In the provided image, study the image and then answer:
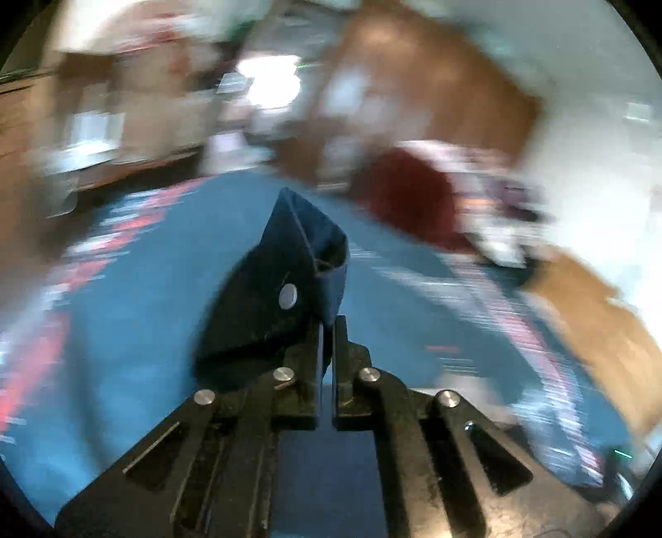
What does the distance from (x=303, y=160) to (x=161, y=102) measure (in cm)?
116.8

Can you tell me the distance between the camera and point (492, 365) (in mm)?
556

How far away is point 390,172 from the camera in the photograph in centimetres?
141.5

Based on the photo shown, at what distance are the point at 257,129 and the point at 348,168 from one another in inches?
35.42

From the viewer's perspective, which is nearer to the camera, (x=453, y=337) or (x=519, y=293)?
(x=453, y=337)

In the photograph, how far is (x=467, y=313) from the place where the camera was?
764 mm

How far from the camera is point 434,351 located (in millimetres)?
515

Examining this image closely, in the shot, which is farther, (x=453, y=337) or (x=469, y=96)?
(x=469, y=96)

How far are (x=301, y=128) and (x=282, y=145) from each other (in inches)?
8.55

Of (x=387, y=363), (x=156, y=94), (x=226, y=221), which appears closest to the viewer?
(x=387, y=363)

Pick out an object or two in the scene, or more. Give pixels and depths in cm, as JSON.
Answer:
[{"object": "blue bedspread", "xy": [123, 331], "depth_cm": 22.7}]

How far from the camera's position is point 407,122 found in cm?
168.1

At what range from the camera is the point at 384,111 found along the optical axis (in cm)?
164.7

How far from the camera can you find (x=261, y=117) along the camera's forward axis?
1.827 metres

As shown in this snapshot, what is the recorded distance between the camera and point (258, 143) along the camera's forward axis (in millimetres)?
1894

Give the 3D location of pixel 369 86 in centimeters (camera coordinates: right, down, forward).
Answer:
(32.1, -133.4, 155.0)

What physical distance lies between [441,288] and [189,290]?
0.787 meters

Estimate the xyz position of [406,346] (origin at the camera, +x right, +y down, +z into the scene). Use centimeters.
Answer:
(16.5, 16.8, 48.9)
